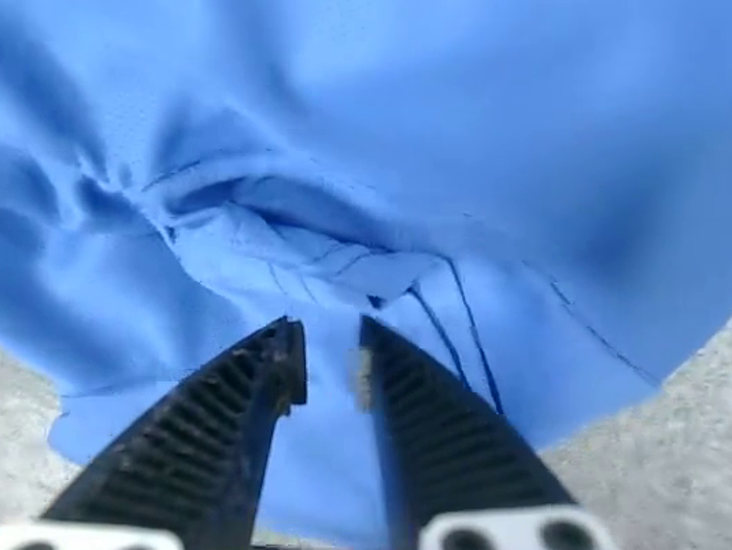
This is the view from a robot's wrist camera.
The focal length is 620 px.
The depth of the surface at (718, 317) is 0.157 meters.
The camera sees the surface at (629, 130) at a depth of 0.130 meters.
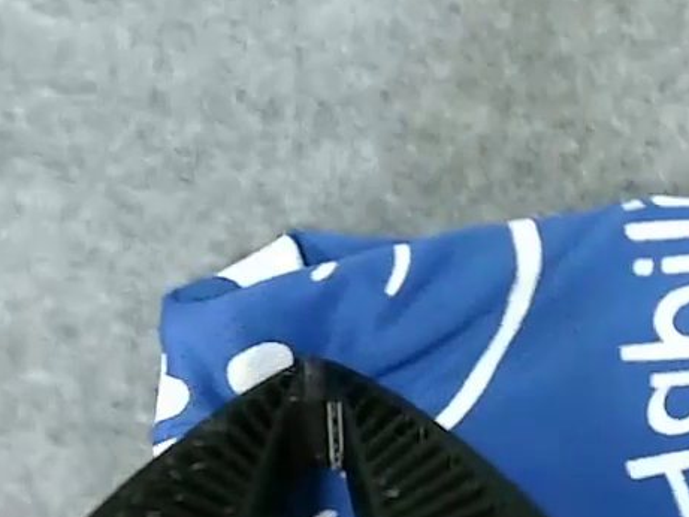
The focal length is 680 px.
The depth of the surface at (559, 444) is 0.123 meters.
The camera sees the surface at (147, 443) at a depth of 0.129 meters.
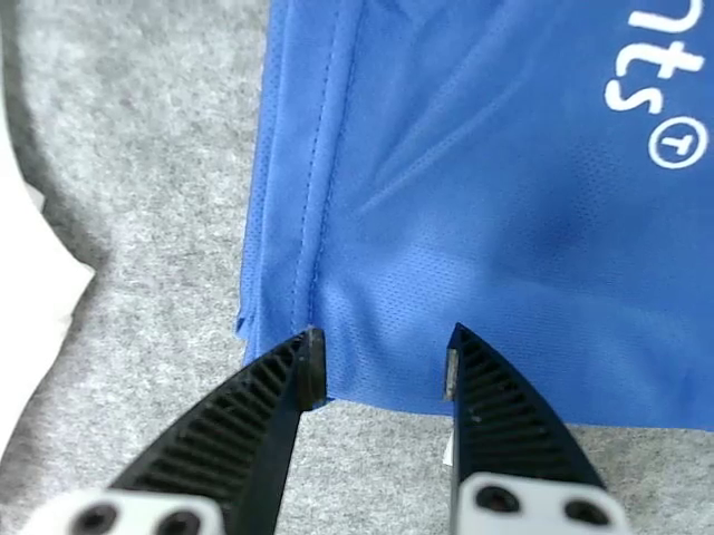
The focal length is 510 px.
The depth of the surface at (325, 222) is 0.142 meters.
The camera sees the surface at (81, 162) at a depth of 0.133 meters.
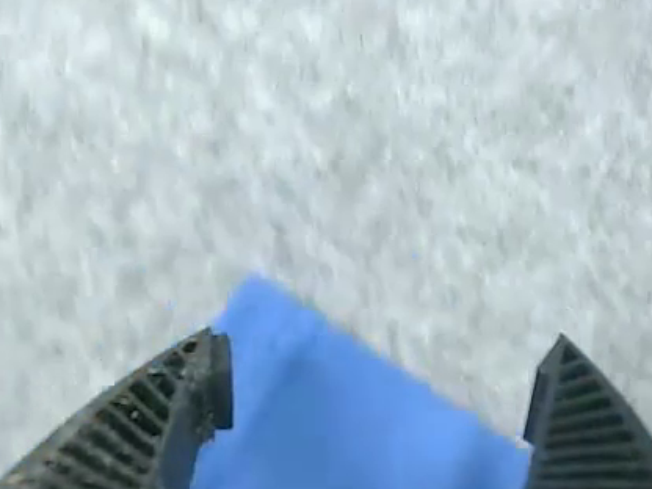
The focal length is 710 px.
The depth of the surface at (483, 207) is 0.170 meters.
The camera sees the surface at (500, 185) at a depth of 0.171 meters.
